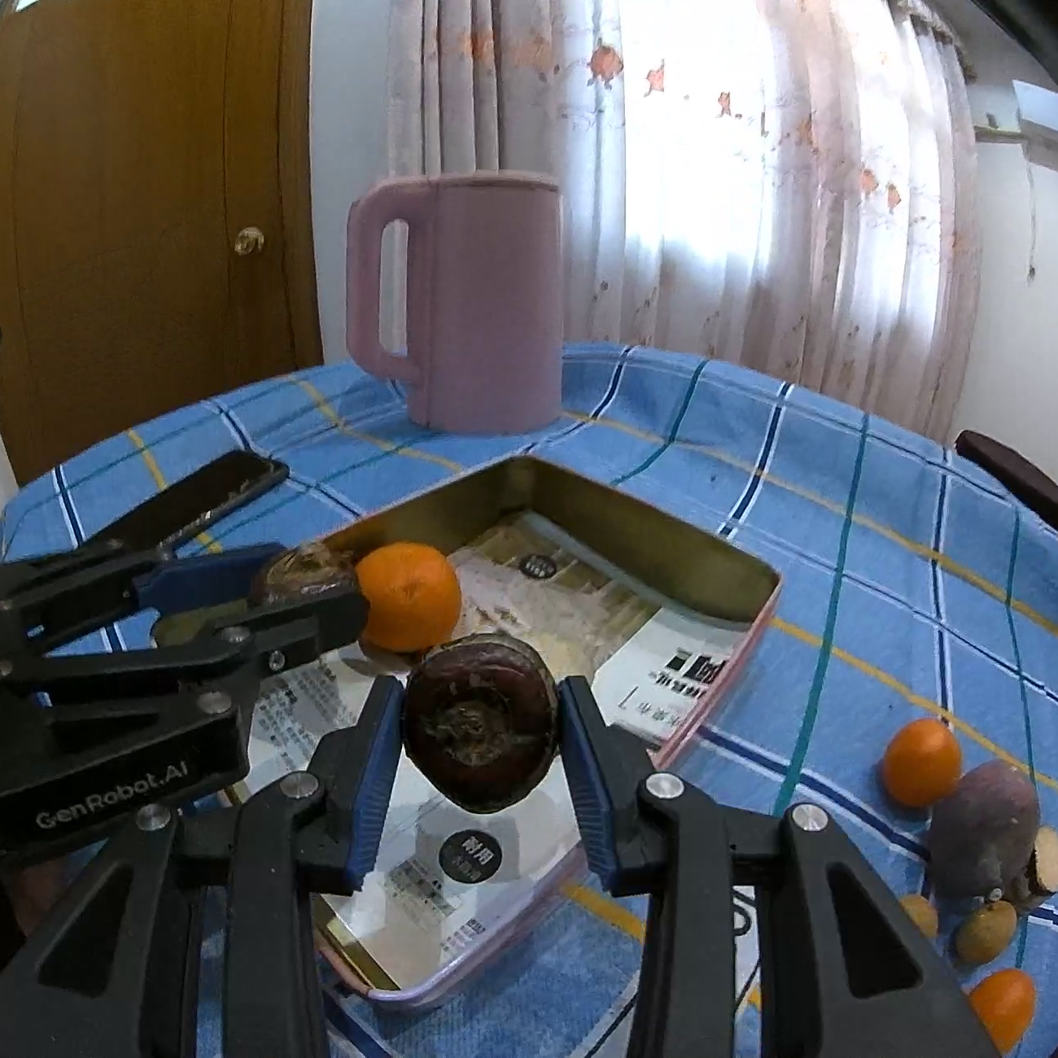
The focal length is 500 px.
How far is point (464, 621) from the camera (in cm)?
21.8
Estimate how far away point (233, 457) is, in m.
0.349
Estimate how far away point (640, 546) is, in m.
0.225
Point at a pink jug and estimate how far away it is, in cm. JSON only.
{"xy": [481, 365], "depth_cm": 36.5}
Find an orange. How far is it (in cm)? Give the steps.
Pixel: (409, 585)
Edge pixels: (405, 542), (414, 651)
Size in pixels = sqrt((414 - 405)^2 + (651 - 542)^2) = 109 px
True size: about 4.4 cm
Distance = focal length * true size / size in pixels = 500 * 4.4 / 109 = 20.2 cm
